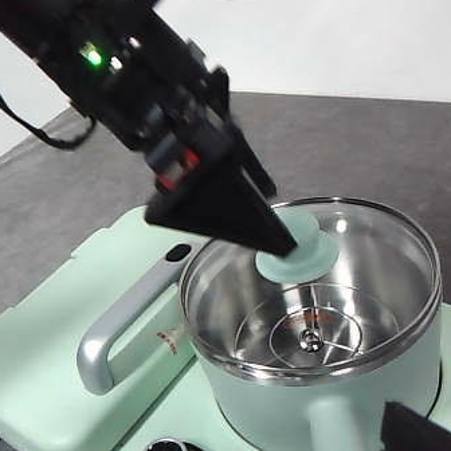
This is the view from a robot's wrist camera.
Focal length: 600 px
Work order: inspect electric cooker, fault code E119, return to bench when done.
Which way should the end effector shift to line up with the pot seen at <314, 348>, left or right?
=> Right.
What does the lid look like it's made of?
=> It seems to be clear glass with a metal rim and a mint-green knob.
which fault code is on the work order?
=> E119
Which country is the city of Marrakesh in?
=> Marrakesh is in Morocco.
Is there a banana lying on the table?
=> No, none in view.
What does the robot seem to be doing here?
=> It seems to be gripping or reaching for the knob on the pot's lid, to place it or lift it off.
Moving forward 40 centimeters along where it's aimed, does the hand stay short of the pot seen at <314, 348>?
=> No.
